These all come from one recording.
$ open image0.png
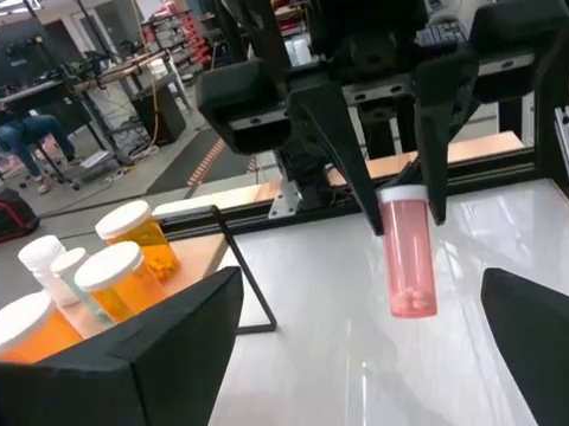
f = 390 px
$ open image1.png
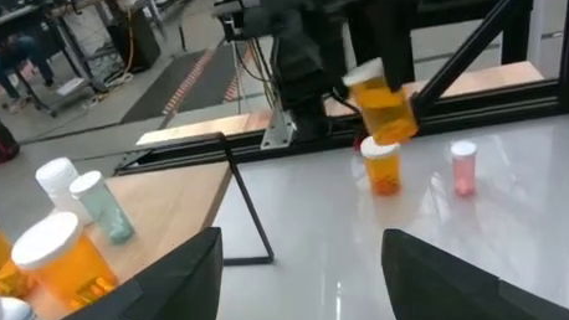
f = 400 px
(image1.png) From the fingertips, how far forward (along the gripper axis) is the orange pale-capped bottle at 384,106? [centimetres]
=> About 23.8 centimeters.
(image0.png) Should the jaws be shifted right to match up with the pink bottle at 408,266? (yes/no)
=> Yes.
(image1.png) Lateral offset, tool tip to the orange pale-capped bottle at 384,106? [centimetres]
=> Right: 8.7 centimeters.
